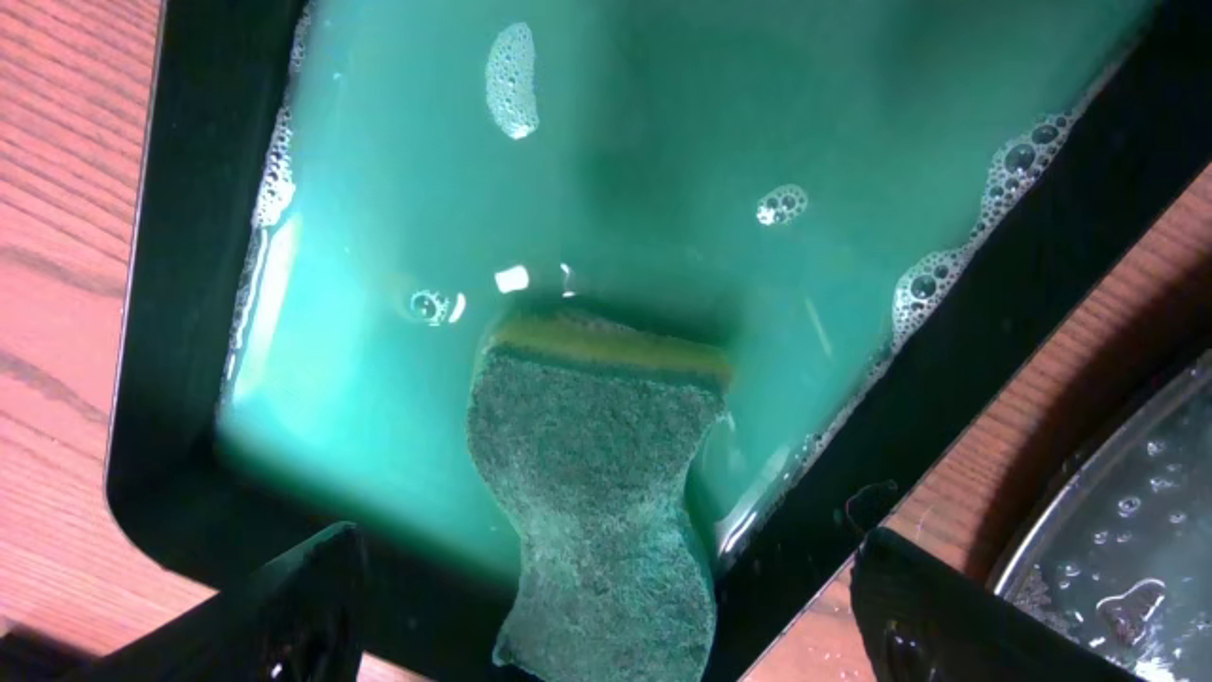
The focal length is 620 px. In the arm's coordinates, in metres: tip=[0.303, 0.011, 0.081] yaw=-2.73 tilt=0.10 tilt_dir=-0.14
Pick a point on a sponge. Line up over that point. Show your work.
Sponge: at (597, 476)
Spot straight below the gripper: (629, 378)
Error right in the picture ~ -0.007 m
Error up in the picture ~ -0.029 m
Picture right, in the arm's axes = (cos(yaw), sin(yaw)) = (cos(-2.73), sin(-2.73)) = (-0.916, -0.400)
Picture up, in the arm's axes = (-sin(yaw), cos(yaw)) = (0.400, -0.916)
Move = error right * picture right + error up * picture up = -0.007 * (-0.916, -0.400) + (-0.029) * (0.400, -0.916) = (-0.005, 0.029) m
New position = tip + move = (0.303, 0.011) + (-0.005, 0.029) = (0.298, 0.040) m
Distance to move = sqrt((-0.005)**2 + 0.029**2) = 0.029 m
Lined up before moving (within 0.02 m)? 0.029 >= 0.02, so no
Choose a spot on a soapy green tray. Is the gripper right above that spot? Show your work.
Soapy green tray: at (192, 285)
Spot straight below the gripper: (629, 378)
Error right in the picture ~ -0.120 m
Error up in the picture ~ 0.015 m
Picture right, in the arm's axes = (cos(yaw), sin(yaw)) = (cos(-2.73), sin(-2.73)) = (-0.916, -0.400)
Picture up, in the arm's axes = (-sin(yaw), cos(yaw)) = (0.400, -0.916)
Move = error right * picture right + error up * picture up = -0.120 * (-0.916, -0.400) + 0.015 * (0.400, -0.916) = (0.116, 0.034) m
New position = tip + move = (0.303, 0.011) + (0.116, 0.034) = (0.419, 0.045) m
Distance to move = sqrt(0.116**2 + 0.034**2) = 0.121 m
Lined up (within 0.02 m)? 0.121 >= 0.02, so no
